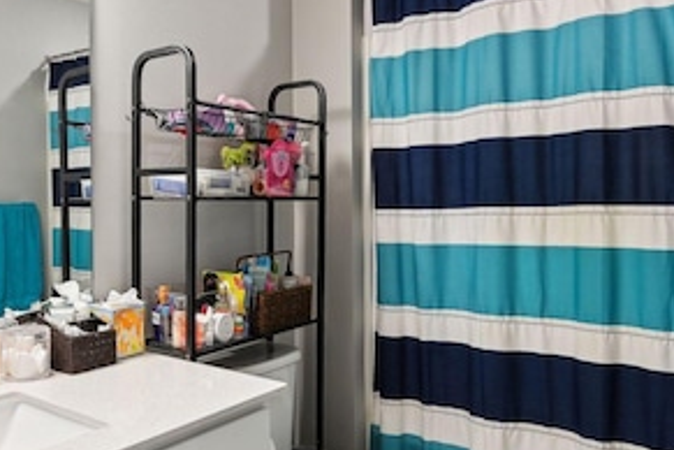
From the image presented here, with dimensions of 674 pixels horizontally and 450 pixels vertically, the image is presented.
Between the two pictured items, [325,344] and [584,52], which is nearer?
[584,52]

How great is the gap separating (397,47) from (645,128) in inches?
31.3

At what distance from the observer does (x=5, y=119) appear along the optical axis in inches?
56.0

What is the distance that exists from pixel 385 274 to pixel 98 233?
3.48 ft

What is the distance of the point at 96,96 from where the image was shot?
163 cm

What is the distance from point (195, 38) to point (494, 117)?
3.23ft

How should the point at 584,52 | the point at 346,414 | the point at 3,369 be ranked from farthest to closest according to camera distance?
the point at 346,414 > the point at 584,52 > the point at 3,369

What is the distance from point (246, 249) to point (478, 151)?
845mm

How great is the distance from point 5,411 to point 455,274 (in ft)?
4.79

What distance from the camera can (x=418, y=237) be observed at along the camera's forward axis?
225 cm

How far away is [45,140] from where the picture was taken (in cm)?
152

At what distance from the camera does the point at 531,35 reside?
207cm

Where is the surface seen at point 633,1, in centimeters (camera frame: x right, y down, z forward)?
(79, -63, 194)

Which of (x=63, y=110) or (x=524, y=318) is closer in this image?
(x=63, y=110)

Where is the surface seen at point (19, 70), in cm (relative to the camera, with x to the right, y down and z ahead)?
(-81, -39, 146)

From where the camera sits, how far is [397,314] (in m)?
2.29

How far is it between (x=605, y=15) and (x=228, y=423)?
156 cm

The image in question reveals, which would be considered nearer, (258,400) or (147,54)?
(258,400)

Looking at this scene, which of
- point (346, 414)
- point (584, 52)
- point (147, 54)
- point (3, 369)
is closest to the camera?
point (3, 369)

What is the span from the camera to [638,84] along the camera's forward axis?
194 cm

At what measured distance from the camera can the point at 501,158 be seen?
2112mm

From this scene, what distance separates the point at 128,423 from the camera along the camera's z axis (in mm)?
1125

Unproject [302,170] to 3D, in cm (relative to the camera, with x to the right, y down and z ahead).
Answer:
(-13, -19, 216)
